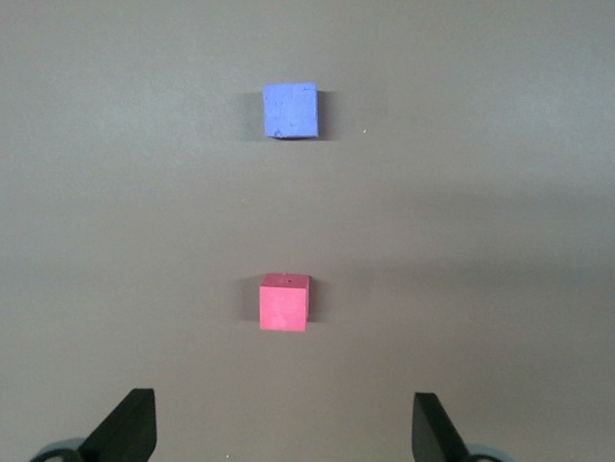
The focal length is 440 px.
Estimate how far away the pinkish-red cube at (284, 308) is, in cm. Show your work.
True size ≈ 7.7 cm
Endpoints: (284, 274), (284, 330)
Size in the image = 330 - 274 = 56 px
Depth = focal length * true size / size in the image = 440 * 7.7 / 56 = 60.5 cm
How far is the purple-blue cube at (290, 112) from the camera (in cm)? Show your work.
True size ≈ 6.0 cm
Endpoints: (290, 84), (291, 138)
Size in the image = sqrt((291 - 290)^2 + (138 - 84)^2) = 54 px
Depth = focal length * true size / size in the image = 440 * 6.0 / 54 = 48.9 cm
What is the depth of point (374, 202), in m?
0.583
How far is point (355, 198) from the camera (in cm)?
58.3
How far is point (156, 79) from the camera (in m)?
0.559
